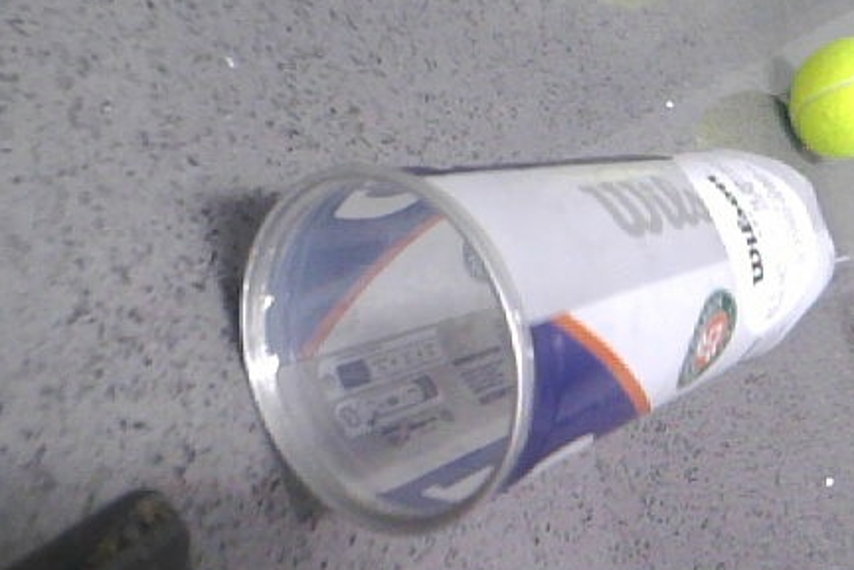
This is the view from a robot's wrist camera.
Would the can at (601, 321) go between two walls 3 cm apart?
no

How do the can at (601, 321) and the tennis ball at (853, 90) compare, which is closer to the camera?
Pretty sure it's the can.

